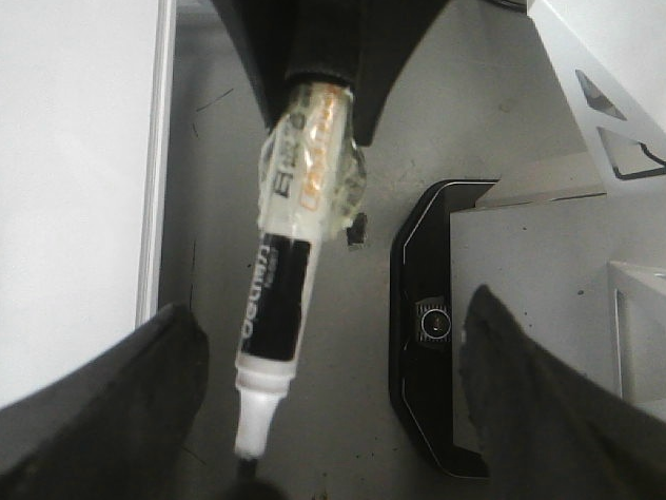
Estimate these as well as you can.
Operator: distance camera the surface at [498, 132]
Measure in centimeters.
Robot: 108.2cm
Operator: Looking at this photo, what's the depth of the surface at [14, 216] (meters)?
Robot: 0.315m
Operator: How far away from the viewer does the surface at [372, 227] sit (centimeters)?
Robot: 106.6cm
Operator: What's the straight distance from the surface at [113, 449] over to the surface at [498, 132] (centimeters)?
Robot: 110.8cm
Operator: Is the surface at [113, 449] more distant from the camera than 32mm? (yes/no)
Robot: yes
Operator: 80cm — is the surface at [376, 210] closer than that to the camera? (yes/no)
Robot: no
